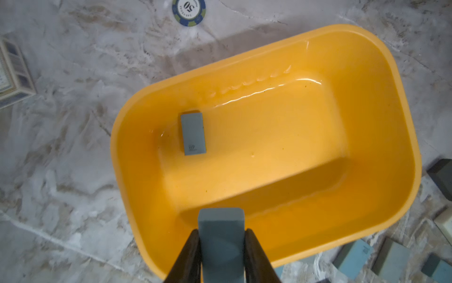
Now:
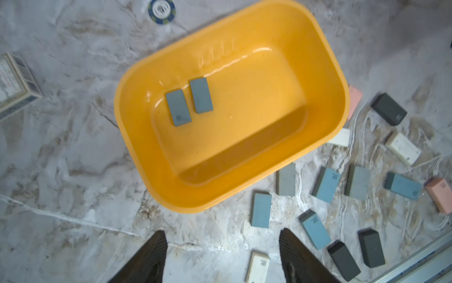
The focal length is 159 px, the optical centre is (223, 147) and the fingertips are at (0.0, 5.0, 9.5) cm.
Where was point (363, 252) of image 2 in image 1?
out of view
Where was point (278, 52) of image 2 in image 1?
[326, 86]
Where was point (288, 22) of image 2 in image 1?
[351, 56]
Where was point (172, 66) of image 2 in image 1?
[192, 90]
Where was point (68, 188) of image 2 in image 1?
[54, 205]
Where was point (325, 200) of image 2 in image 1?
[348, 275]
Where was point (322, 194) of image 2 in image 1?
[346, 268]
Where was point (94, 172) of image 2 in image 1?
[85, 192]
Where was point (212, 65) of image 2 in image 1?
[241, 90]
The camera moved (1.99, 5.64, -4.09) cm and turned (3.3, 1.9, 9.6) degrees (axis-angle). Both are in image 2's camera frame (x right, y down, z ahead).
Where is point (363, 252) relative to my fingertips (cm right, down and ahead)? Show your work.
Same point in image 1: out of view, so can't triangulate
Depth by eye: about 23.0 cm
Right of the camera: about 20.4 cm
Down from the camera: about 14.3 cm
Offset = (right, down, depth) - fingertips = (20.4, 14.3, 23.0) - (0.0, 5.0, 9.5) = (20.4, 9.3, 13.5) cm
Between the fingers? no
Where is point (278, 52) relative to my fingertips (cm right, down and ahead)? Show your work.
Same point in image 1: (326, 86)
Lens distortion: small, but non-square pixels can throw off triangulation
Depth by eye: about 23.4 cm
Right of the camera: about 8.1 cm
Down from the camera: about -13.1 cm
Offset = (right, down, depth) - fingertips = (8.1, -13.1, 23.4) - (0.0, 5.0, 9.5) = (8.1, -18.1, 13.9) cm
Between the fingers? no
